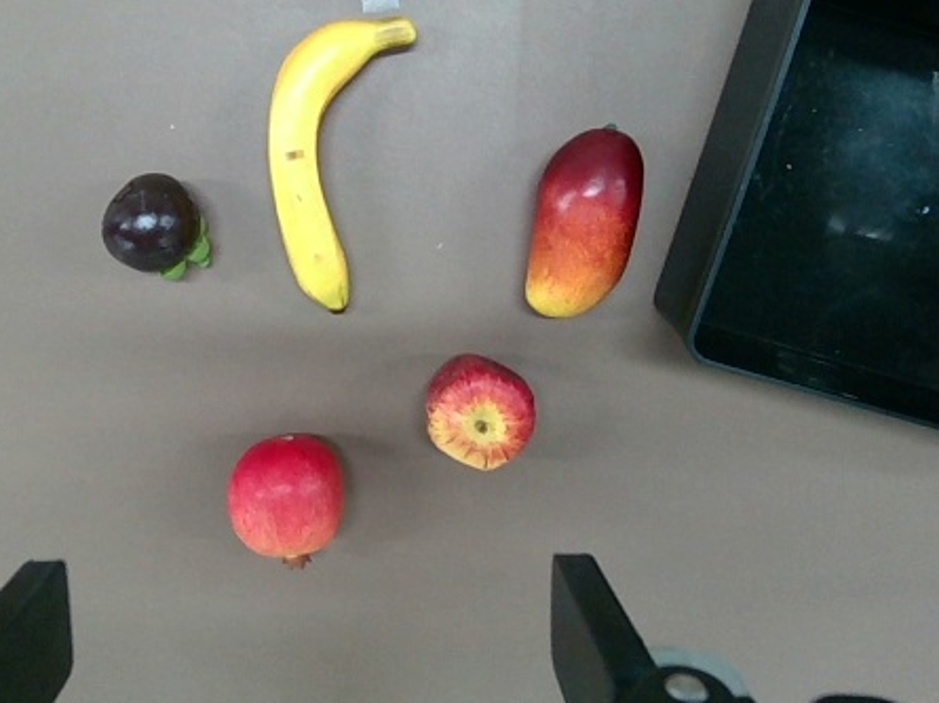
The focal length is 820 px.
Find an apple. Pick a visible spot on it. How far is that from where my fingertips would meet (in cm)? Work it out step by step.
Where the fingertips would meet: at (316, 576), depth ≈ 16.4 cm
Apple: at (484, 412), depth ≈ 49.7 cm
Ahead = object depth − fingertip depth = 49.7 − 16.4 = 33.3 cm
Right of the fingertips ≈ 8.1 cm
Down from the fingertips ≈ 2.6 cm
Total distance = √(ahead² + right² + down²) = √(33.3² + 8.1² + 2.6²) = 34.4 cm
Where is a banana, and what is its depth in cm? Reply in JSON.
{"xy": [304, 161], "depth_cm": 50.2}
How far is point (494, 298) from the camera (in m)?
0.549
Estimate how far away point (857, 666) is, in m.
0.578
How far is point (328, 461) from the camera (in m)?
0.534
